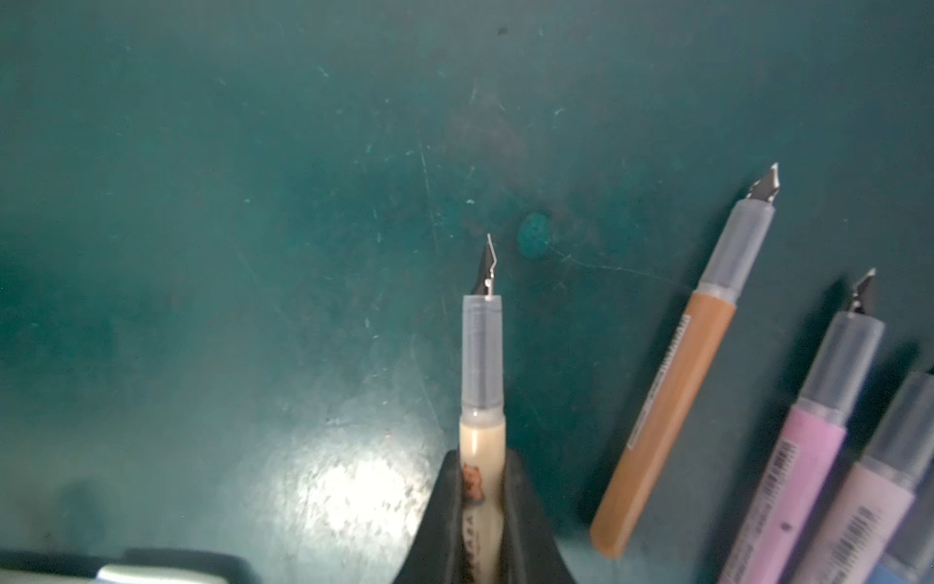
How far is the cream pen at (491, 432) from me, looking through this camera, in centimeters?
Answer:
Around 8.1 cm.
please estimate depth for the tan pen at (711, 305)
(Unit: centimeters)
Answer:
That's 9.9 cm.
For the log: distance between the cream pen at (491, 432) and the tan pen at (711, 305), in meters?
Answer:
Approximately 0.074 m.
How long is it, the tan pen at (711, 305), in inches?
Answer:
It's about 5.0 in long.
